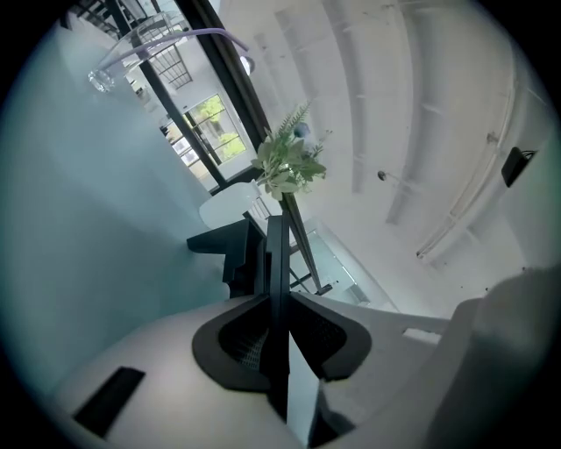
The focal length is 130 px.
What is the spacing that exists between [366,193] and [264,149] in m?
4.22

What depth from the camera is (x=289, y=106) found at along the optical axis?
365.0cm

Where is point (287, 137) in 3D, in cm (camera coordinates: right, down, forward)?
(1.6, -19.0, 25.5)

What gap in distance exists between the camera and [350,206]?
151.12 inches

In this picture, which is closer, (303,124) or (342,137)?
(303,124)

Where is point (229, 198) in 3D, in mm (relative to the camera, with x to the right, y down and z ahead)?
(-96, -50, 236)

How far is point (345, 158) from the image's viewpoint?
3461mm

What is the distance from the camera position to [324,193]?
4543 mm

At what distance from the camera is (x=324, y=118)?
316.7 cm

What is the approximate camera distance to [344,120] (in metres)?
2.68

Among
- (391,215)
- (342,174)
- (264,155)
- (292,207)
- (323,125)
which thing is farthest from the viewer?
(342,174)

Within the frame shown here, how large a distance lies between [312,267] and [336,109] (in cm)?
385.5

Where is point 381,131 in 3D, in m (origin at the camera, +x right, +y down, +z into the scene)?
(2.143, -1.995, 2.033)

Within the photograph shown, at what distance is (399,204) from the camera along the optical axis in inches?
99.54

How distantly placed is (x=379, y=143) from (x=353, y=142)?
2.183 ft

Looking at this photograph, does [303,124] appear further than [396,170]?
No

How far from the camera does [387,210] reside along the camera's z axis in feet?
9.79

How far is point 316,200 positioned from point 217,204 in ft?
15.14

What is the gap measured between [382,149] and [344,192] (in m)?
2.00

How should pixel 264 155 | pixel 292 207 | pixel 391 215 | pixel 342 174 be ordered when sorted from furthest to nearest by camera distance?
pixel 342 174 > pixel 391 215 > pixel 292 207 > pixel 264 155

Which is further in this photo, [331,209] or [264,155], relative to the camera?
[331,209]

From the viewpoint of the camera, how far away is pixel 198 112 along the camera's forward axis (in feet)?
13.69

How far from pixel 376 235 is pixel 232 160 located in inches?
270.99
